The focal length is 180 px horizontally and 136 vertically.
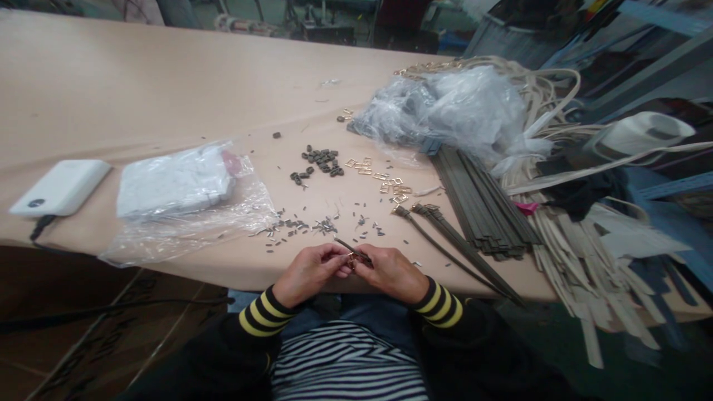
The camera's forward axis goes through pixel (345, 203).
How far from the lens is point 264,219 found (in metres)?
0.319

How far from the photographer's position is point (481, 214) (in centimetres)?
32.9

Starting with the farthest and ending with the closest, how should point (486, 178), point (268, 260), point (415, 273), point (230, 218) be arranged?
point (486, 178) > point (230, 218) > point (268, 260) > point (415, 273)

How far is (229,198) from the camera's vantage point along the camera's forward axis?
1.117 ft

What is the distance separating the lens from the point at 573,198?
0.287 m

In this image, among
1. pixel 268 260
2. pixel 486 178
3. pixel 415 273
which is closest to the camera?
pixel 415 273

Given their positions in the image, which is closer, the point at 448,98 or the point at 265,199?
the point at 265,199

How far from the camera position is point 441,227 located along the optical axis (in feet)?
1.074

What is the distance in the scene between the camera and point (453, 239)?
31.7cm

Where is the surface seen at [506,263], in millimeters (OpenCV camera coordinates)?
(275, 137, 302)

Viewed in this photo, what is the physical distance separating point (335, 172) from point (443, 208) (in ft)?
0.807

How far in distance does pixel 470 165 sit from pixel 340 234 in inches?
13.48

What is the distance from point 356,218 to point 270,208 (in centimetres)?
16.2

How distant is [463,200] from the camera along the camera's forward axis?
35.2 cm

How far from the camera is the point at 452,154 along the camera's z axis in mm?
414

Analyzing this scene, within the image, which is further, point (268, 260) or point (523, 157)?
point (523, 157)

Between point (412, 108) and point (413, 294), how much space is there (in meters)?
0.472

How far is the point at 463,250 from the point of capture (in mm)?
309

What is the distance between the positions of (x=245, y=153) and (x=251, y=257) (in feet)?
0.996

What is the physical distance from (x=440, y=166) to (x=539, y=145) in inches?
7.68

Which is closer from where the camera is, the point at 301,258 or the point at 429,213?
the point at 301,258

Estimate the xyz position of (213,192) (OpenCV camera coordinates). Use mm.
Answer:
(-226, -26, 304)

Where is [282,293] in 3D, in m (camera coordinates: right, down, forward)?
(-0.069, 0.132, 0.194)
